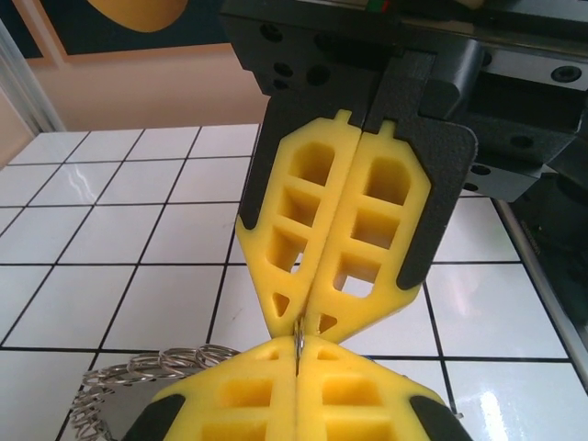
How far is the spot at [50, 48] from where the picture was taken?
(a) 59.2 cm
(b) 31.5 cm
(a)
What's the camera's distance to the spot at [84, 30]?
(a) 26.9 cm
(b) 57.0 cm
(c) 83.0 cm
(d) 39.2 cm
(b)
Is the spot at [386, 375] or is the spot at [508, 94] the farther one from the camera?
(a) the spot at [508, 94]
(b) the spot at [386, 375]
(a)
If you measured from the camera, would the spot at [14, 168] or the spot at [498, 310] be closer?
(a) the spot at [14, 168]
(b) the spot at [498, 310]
(b)
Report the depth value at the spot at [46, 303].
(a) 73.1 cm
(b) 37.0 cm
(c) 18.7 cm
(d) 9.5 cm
(b)
